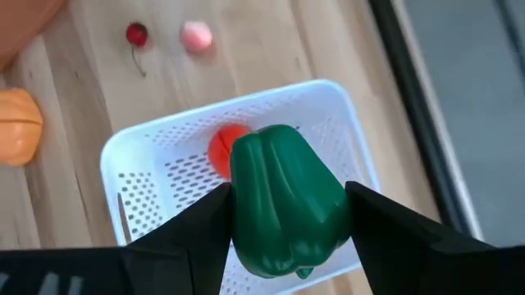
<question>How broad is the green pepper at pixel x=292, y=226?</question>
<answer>approximately 4.0cm</answer>
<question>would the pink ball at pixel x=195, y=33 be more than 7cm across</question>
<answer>no</answer>
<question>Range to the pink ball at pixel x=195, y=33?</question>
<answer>approximately 26.7cm</answer>
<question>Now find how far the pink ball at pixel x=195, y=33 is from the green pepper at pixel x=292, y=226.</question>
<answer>approximately 24.3cm</answer>
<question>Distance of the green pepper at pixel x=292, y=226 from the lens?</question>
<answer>approximately 8.7cm</answer>
